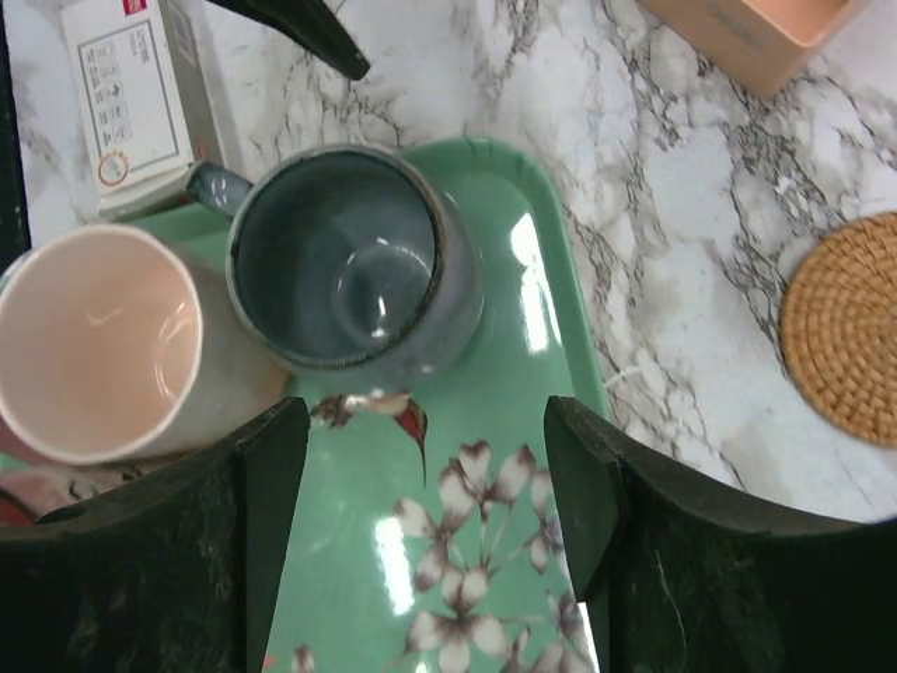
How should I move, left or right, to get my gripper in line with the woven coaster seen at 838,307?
Right.
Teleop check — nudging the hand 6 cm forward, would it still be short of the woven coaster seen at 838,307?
Yes.
